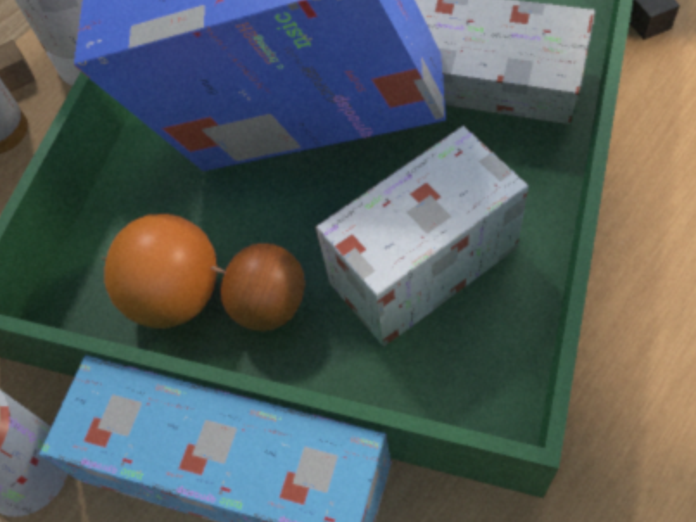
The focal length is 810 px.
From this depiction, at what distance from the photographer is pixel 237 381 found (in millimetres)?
495

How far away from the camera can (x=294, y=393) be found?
488 millimetres

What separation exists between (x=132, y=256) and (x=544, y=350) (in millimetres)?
287

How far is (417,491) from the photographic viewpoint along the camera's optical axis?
52.8 centimetres

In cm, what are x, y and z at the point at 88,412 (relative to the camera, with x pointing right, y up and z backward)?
(-16.0, -9.3, -50.2)

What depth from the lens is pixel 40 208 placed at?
0.60 m

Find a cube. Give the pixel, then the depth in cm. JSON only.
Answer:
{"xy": [9, 66], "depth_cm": 70.6}

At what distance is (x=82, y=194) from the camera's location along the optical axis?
0.65 metres

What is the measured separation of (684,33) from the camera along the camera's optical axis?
68.7 centimetres

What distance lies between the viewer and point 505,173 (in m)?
0.54

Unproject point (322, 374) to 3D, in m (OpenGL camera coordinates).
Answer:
(-0.018, -0.079, -0.569)

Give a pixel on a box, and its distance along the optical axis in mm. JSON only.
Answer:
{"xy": [423, 234], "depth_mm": 519}

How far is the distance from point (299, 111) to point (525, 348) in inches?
9.02

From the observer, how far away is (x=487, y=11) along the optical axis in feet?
2.01
